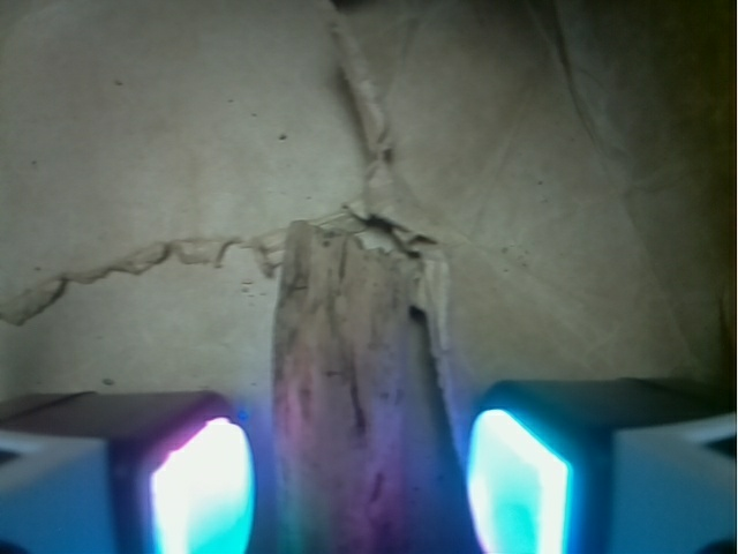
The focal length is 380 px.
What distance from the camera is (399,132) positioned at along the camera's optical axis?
0.239 feet

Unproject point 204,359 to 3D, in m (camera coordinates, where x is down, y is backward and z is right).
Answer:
(0.013, -0.065, -0.025)

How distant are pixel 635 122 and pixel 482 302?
0.05 meters

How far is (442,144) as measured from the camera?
2.91 inches

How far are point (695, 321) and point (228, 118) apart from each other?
0.337ft

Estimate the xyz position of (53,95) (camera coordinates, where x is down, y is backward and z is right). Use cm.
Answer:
(-3.5, -6.6, -5.6)

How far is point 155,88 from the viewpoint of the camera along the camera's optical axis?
2.74 inches

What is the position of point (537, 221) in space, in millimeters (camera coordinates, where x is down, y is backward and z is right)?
(-12, -76, 38)

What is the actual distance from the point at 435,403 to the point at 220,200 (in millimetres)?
53

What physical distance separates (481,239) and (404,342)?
0.03 meters

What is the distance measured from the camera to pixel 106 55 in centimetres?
6.9

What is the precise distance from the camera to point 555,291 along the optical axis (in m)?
0.07

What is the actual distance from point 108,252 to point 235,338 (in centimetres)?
2.7

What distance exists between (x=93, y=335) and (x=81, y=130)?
0.04 meters

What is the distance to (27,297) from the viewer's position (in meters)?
0.06

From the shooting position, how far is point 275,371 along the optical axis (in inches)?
2.48

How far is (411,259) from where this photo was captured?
68 millimetres

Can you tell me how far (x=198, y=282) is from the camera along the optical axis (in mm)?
67
